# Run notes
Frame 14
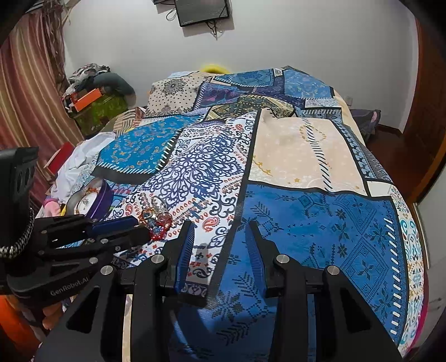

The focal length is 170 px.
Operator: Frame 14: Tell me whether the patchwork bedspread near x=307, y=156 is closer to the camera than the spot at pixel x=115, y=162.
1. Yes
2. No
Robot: 1
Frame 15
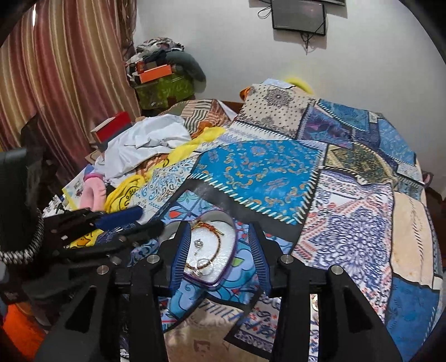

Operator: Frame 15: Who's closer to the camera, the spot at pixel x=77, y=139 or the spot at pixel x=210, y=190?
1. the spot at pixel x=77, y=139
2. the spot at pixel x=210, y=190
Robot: 2
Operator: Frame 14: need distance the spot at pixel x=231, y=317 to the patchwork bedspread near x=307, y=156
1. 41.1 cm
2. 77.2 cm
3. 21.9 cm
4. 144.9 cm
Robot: 3
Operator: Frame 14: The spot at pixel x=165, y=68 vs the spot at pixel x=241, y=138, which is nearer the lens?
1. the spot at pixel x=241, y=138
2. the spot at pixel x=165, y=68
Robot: 1
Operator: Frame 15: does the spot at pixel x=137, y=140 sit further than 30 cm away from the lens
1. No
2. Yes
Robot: 2
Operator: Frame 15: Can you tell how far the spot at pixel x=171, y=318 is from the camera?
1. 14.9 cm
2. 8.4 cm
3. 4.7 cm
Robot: 1
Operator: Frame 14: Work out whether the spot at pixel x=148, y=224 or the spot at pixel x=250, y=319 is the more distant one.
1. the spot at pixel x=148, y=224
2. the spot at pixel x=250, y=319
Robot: 1
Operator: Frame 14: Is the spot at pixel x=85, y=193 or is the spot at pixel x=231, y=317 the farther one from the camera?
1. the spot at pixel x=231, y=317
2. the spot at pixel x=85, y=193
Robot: 2
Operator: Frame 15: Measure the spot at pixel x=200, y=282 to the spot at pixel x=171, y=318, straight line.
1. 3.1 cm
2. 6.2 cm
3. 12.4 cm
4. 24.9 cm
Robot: 2
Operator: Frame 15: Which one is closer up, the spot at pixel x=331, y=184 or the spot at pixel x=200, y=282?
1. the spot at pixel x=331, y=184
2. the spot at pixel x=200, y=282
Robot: 2
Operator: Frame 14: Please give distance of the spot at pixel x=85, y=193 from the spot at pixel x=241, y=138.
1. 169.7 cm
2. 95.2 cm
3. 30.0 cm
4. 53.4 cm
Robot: 3
